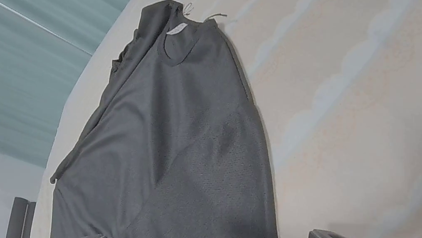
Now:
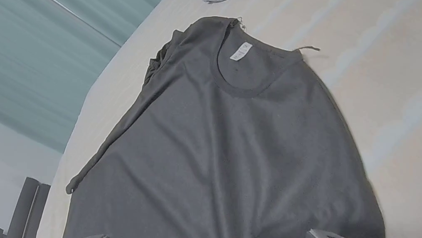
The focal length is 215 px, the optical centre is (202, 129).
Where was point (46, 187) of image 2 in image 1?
[33, 204]
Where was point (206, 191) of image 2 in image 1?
[159, 178]
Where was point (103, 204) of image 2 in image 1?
[78, 208]
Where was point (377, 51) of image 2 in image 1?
[313, 12]
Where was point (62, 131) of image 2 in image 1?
[45, 147]
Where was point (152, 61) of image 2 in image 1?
[115, 62]
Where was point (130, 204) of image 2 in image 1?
[99, 204]
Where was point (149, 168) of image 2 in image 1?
[113, 165]
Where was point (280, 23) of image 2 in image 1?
[225, 5]
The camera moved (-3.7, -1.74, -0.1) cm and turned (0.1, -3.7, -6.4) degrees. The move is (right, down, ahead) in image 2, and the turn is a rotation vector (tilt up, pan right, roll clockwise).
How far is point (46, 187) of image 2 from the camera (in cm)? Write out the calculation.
In image 1: (33, 204)
Lens distortion: too large to triangulate
Depth by eye ~ 204.7 cm
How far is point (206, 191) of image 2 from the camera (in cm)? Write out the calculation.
In image 1: (159, 178)
Lens distortion: small
With the camera's turn undone = (159, 178) rotated by (-0.1, 3.7, 6.4) degrees = (168, 174)
Shift in x = 168 - 206 = -38 px
Pixels from centre = 168 - 202 = -34 px
Depth = (focal length * move right - pixels from centre * move ahead) / shift = (215 * (-3.7) - (-34) * (-0.1)) / (-38) = (-795.5 - 3.4) / (-38) = -798.9 / (-38) = 21.0 cm
